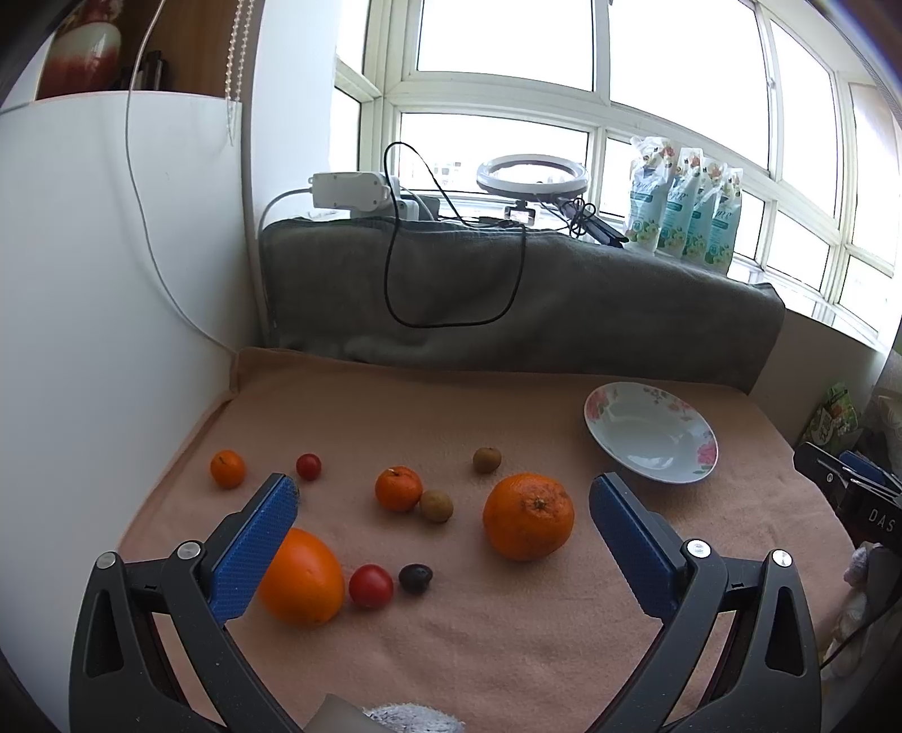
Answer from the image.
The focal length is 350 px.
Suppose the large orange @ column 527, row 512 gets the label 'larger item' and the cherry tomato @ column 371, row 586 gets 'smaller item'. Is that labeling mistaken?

No.

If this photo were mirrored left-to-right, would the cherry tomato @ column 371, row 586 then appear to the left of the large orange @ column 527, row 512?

No.

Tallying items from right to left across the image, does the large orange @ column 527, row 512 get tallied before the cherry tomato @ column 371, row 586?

Yes.

